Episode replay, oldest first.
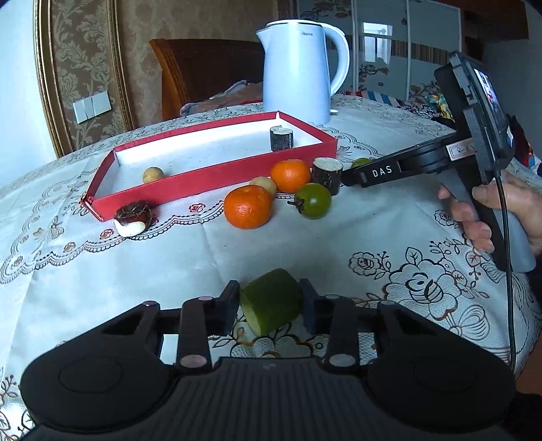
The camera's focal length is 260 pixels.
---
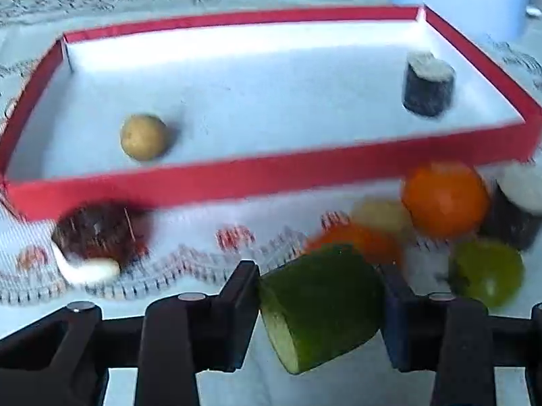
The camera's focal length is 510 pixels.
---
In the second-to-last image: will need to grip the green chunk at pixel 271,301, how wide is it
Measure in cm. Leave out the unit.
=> 3.4
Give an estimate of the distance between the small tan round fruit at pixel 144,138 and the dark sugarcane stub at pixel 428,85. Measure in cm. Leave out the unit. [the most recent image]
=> 18.4
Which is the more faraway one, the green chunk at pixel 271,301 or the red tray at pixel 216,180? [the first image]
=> red tray
